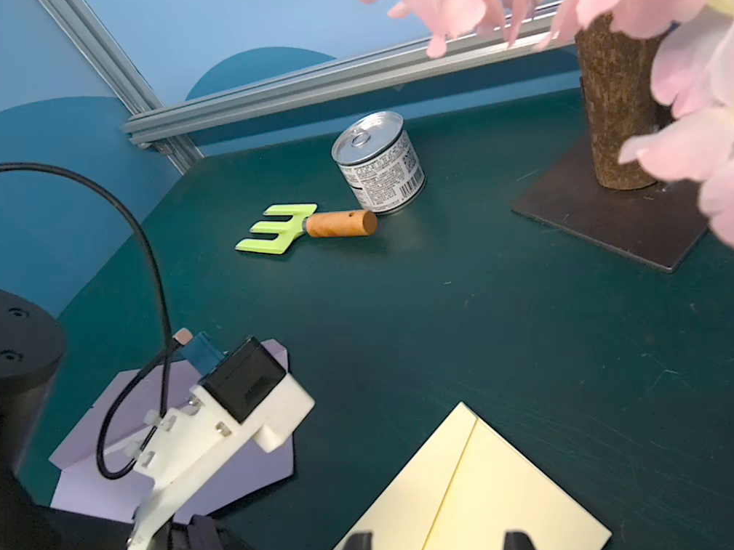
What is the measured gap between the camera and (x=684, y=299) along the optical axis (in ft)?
0.950

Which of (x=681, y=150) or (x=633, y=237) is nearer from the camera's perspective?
(x=681, y=150)

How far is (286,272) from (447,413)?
257 millimetres

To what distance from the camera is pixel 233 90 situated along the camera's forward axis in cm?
70.5

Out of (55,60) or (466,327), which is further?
(55,60)

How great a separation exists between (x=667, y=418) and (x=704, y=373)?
1.38 inches

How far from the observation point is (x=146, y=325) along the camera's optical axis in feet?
1.885

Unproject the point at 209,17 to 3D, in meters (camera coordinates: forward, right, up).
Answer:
(0.674, -0.200, 0.313)

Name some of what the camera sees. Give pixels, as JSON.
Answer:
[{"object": "lilac envelope", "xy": [254, 468]}]

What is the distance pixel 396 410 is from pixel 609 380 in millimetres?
141

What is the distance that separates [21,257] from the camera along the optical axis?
2.233 feet

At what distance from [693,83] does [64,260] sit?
2.546 feet

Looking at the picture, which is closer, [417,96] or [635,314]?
[635,314]

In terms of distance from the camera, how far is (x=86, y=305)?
0.681 metres

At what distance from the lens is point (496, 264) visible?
15.26 inches

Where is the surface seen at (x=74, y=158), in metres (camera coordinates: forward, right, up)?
(0.733, -0.399, 0.150)

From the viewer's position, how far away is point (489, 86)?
0.547 meters

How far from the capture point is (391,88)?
0.600 metres
